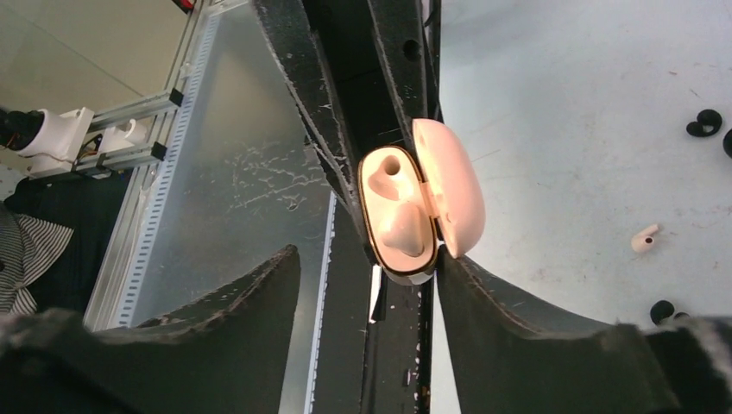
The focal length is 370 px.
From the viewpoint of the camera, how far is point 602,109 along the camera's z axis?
396 mm

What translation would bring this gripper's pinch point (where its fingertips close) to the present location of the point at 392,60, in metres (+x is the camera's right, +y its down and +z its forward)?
(0.010, -0.079, 0.004)

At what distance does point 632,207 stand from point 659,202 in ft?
0.074

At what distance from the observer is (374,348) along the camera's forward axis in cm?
40.3

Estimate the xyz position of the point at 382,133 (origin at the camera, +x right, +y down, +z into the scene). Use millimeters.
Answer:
(7, -39, 198)

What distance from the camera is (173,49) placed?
84.0 centimetres

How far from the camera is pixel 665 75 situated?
0.382 metres

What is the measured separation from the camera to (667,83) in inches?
14.92

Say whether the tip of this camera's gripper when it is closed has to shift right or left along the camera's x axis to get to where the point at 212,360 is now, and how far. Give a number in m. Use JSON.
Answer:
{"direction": "left", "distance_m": 0.029}

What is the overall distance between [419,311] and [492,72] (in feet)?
1.017

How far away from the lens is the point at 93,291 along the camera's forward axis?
64.6 centimetres

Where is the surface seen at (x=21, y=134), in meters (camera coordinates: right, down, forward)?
(-0.714, -0.151, 0.755)

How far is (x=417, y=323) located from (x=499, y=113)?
0.263 m

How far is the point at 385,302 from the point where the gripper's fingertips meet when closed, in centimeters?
28.2

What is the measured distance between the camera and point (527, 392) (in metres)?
0.066

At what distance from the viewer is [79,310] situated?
0.673 metres

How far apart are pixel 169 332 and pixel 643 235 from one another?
389 millimetres

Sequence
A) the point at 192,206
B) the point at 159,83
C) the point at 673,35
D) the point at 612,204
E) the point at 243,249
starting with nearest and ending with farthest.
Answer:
the point at 612,204 < the point at 673,35 < the point at 243,249 < the point at 192,206 < the point at 159,83

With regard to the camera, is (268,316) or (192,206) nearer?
(268,316)

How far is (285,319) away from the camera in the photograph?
0.125 m

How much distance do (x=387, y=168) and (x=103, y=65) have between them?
1700 millimetres

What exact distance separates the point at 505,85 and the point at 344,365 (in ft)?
1.248

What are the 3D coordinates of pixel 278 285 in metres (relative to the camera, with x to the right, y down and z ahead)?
(-0.029, 0.025, 0.117)

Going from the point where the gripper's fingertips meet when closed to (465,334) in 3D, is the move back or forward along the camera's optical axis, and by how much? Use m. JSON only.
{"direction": "back", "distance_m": 0.040}

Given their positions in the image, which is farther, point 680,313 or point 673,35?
point 673,35

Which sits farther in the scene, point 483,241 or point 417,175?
point 483,241

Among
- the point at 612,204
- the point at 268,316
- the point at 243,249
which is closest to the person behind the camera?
the point at 268,316
